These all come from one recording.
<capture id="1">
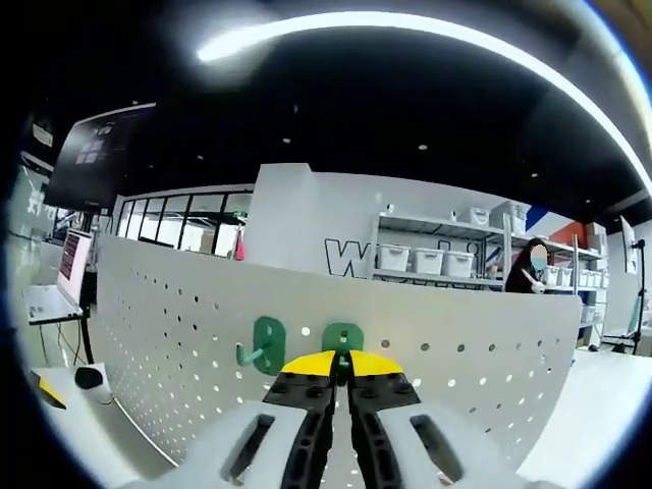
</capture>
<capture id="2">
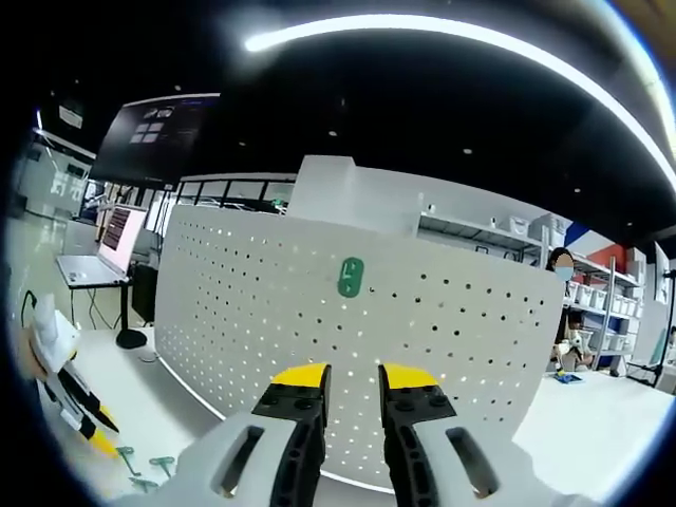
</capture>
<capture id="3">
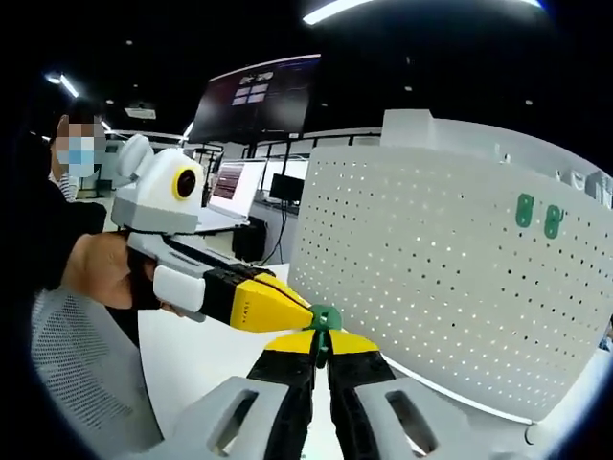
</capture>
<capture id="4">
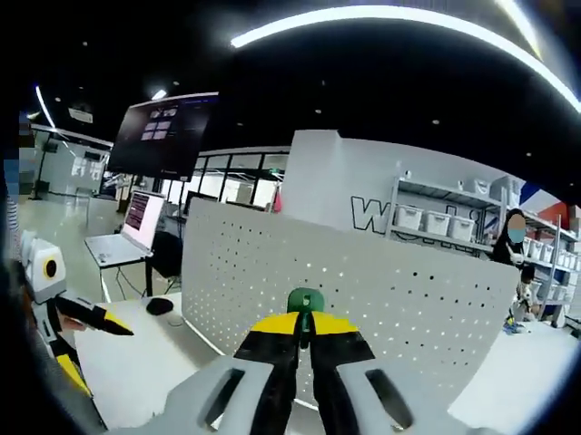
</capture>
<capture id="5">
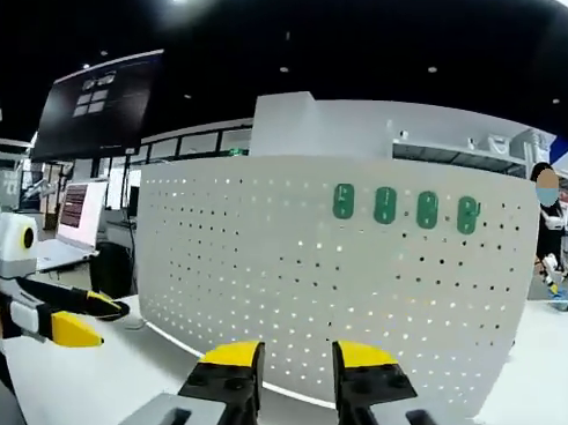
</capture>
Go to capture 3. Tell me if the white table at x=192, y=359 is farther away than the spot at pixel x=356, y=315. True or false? False.
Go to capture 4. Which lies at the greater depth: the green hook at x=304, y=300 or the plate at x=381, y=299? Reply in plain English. It would be the plate.
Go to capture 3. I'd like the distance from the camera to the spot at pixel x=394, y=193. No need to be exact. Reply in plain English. The depth is 1 ft.
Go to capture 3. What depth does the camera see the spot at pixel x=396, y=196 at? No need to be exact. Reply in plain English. Estimated at 1 ft.
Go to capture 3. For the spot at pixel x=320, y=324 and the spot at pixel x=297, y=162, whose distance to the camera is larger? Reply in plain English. Looks like the spot at pixel x=297, y=162.
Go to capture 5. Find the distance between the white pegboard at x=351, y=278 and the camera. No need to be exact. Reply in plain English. I'd say 1 ft.
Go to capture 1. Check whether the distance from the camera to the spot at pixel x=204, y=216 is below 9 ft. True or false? False.
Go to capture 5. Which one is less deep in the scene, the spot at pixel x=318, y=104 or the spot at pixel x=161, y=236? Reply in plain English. Looks like the spot at pixel x=161, y=236.
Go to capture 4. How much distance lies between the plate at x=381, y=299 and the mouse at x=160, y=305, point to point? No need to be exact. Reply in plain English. They're about 2 ft apart.
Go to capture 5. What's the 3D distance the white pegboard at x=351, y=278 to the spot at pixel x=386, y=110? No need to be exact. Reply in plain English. It comes to 9 ft.
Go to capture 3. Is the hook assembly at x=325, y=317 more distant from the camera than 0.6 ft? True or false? False.
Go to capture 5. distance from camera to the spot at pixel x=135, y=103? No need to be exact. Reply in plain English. Close to 2 ft.
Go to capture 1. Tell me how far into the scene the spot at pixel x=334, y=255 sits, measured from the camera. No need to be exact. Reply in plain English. 9 ft, roughly.
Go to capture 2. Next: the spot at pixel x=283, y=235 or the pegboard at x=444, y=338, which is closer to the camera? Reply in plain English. It looks like the pegboard at x=444, y=338 is nearer.
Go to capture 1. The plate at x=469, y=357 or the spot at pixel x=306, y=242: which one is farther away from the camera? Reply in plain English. Looks like the spot at pixel x=306, y=242.
